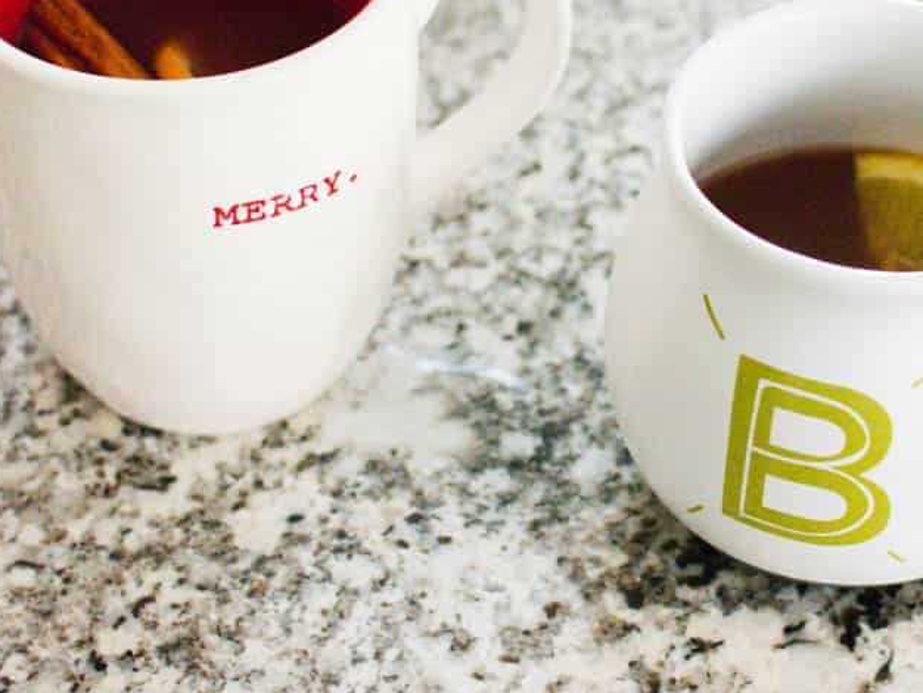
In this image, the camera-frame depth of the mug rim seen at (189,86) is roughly 47.5 cm.
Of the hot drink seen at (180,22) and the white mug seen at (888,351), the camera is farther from the hot drink.
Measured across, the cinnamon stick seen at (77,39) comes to 1.2 cm.
